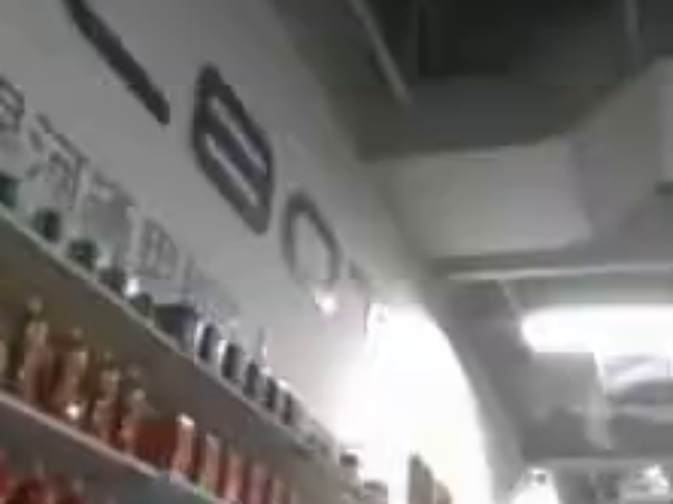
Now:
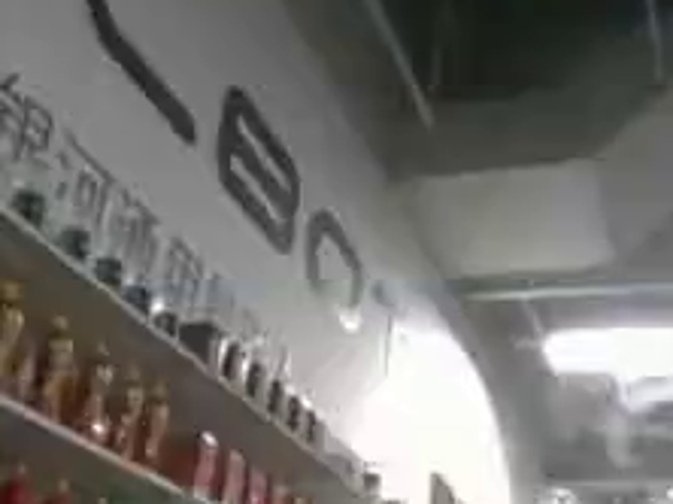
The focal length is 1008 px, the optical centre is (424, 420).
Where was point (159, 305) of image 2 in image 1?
[134, 286]
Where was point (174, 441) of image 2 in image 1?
[150, 424]
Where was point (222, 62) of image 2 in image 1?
[196, 39]
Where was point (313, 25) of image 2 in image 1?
[288, 3]
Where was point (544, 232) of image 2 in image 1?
[521, 212]
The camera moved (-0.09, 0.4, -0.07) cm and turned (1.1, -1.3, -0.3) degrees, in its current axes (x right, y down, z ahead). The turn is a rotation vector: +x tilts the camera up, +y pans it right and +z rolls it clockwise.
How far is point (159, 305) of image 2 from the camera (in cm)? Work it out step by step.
Match in image 1: (134, 286)
Lens distortion: small
With the camera's turn undone = (134, 286) rotated by (-1.1, 1.3, 0.3) degrees = (160, 305)
Shift in x = 160 - 159 = 1 px, too small to triangulate
Estimated depth ~ 221.9 cm
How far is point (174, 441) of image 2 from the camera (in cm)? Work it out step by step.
Match in image 1: (150, 424)
Lens distortion: small
With the camera's turn undone = (150, 424) rotated by (-1.1, 1.3, 0.3) degrees = (174, 442)
Shift in y = 442 - 441 = 1 px, too small to triangulate
Estimated depth ~ 246.6 cm
